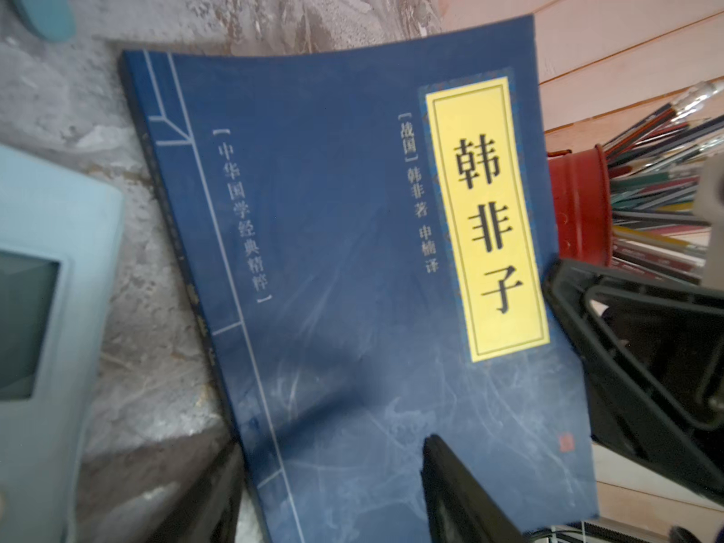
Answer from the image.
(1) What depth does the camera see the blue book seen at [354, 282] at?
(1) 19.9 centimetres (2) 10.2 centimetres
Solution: 2
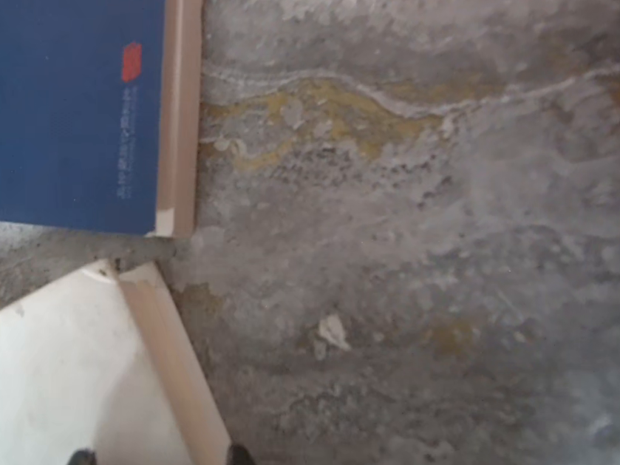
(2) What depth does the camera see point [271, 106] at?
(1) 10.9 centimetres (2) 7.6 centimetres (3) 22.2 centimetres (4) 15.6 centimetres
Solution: 1
